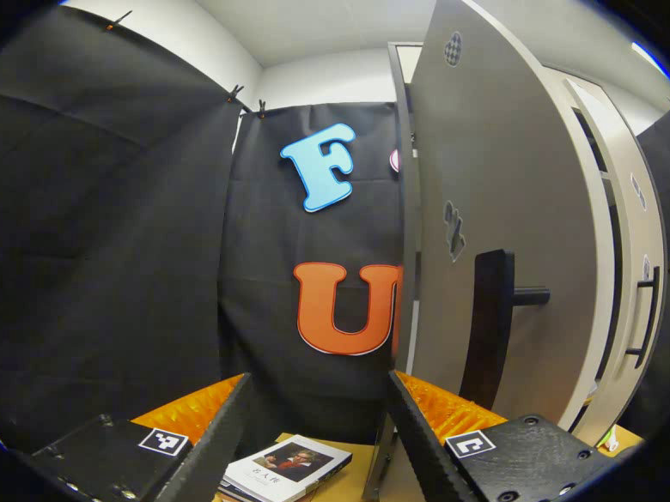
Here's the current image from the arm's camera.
shallower of the spot at (100, 275) and the spot at (251, 301) - The spot at (100, 275).
shallower of the spot at (386, 356) and the spot at (218, 166) - The spot at (386, 356).
distance the spot at (197, 322) to the spot at (100, 275) - 311 millimetres.
measured depth of the spot at (197, 322) - 654 millimetres.
lens-to-spot at (204, 278) distance - 692 millimetres.
